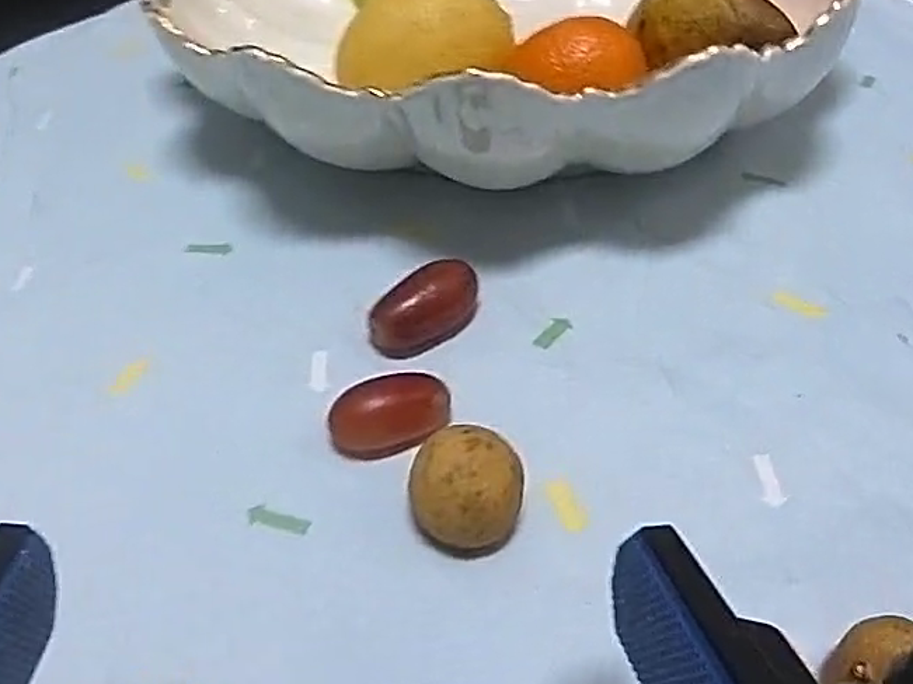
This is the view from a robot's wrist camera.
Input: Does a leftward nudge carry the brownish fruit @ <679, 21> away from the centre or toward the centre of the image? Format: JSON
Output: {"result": "toward the centre"}
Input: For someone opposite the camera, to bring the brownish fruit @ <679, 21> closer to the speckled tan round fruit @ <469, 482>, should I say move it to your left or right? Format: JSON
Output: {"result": "right"}
